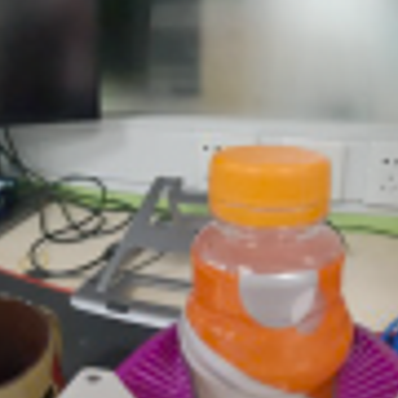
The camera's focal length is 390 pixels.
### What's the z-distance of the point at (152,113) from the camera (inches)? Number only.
22.0

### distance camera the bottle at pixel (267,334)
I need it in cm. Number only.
9.9

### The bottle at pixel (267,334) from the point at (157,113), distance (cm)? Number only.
49.1

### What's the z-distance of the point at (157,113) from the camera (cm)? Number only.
55.6

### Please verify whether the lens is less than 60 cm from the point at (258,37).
yes

